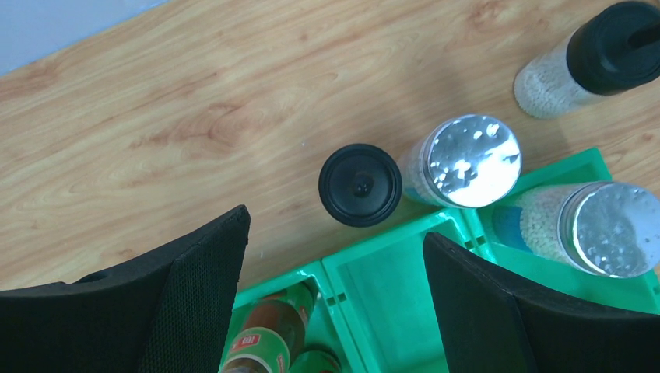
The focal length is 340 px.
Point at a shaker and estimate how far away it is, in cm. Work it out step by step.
Location: (603, 61)
Edges: (578, 29), (604, 98)
Span in pixels = √((604 − 578)² + (98 − 29)²) = 74 px
True span ≈ 5.6 cm
Distance from the camera = focal length × true span ÷ span in pixels = 340 × 5.6 ÷ 74 = 25.7 cm
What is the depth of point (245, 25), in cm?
35.7
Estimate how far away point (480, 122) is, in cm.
20.1
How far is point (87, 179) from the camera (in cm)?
36.5
